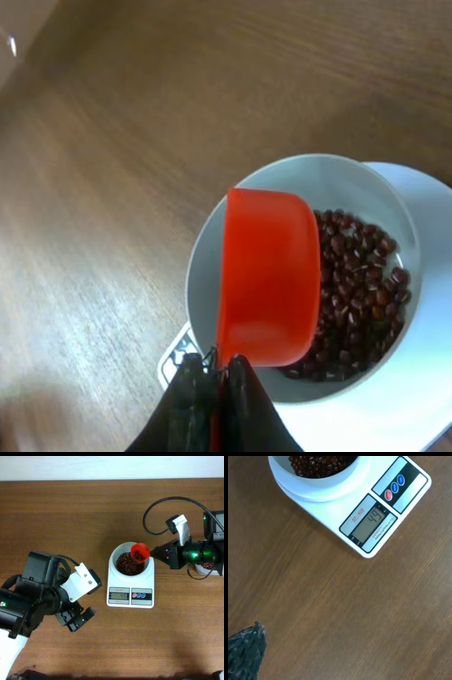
Query: on the wrist cam picture how far up or down is the scale located at x=382, y=511 from where the fingers aim
Result: up 0.005 meters
Query: Where along the depth axis is the scale located at x=382, y=511, counting from the camera?
(a) 0.174 meters
(b) 0.306 meters
(c) 0.942 meters
(d) 0.537 meters
Result: b
Query: Which way, and how far, should the hand shift sideways to be centered on the scale located at x=382, y=511?
Result: right 0.019 meters
